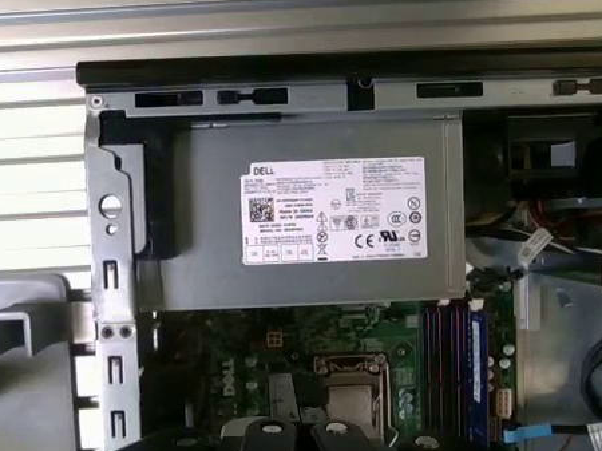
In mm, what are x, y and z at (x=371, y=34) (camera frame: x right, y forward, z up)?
(48, 380, 133)

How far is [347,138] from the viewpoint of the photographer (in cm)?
22.5

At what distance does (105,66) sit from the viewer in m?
0.20

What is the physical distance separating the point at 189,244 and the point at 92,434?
232 mm

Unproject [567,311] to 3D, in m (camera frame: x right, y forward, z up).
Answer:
(0.195, 0.402, -0.063)

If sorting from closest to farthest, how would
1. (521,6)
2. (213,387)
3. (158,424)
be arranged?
1. (158,424)
2. (213,387)
3. (521,6)

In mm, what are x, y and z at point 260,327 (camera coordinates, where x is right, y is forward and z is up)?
(-29, 364, -71)

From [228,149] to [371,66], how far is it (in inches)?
2.59

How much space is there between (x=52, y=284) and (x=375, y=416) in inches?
9.67

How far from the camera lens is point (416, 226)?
228mm

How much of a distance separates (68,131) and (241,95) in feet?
0.68

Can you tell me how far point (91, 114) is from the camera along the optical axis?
205 millimetres

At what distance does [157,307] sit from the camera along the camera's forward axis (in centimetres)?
21.6

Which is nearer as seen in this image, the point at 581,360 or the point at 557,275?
the point at 557,275

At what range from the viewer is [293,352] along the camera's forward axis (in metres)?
0.37

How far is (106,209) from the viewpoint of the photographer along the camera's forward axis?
20.3 cm

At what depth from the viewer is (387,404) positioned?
36.9 cm

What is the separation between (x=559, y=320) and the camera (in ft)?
1.31

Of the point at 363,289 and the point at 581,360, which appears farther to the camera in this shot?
the point at 581,360

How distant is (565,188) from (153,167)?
0.24m

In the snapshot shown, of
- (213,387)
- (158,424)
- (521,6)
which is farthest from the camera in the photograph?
(521,6)

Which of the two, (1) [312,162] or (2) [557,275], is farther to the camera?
(2) [557,275]

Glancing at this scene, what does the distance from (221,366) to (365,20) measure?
0.26 metres
